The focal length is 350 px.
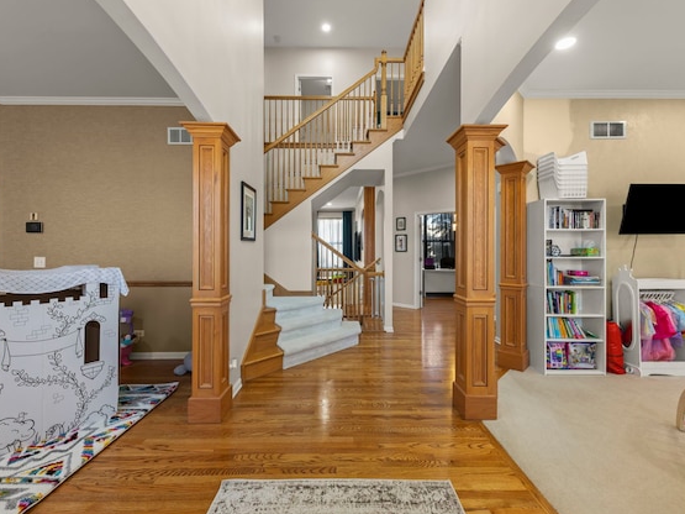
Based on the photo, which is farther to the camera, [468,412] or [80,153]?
[80,153]

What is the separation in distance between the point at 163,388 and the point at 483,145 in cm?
353

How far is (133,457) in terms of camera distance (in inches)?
84.7

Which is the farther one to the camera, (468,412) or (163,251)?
(163,251)

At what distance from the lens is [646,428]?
2.53m

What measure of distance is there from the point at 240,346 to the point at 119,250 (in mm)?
2148

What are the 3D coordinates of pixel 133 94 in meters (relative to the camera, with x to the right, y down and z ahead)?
(-2.41, -1.88, 3.99)

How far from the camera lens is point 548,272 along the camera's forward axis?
3.76 metres

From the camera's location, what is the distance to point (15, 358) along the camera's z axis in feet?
7.16

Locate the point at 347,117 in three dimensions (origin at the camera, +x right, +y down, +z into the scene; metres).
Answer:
(0.09, -2.39, 5.93)

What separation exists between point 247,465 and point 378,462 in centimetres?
79

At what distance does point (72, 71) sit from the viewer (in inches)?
136

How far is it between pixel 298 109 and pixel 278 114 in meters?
0.39

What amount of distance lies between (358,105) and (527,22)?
4262 mm

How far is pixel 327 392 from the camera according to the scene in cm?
315

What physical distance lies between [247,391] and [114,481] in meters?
1.30

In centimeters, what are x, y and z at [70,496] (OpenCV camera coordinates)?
(-144, 126, 182)

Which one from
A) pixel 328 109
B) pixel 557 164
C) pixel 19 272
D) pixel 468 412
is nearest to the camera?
pixel 19 272

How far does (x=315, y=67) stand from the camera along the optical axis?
724 centimetres

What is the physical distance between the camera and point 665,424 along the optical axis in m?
2.57

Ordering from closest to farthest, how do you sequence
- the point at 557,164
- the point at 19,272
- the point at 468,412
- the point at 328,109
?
the point at 19,272, the point at 468,412, the point at 557,164, the point at 328,109

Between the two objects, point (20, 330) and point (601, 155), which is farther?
point (601, 155)

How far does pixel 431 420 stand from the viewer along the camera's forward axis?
263cm
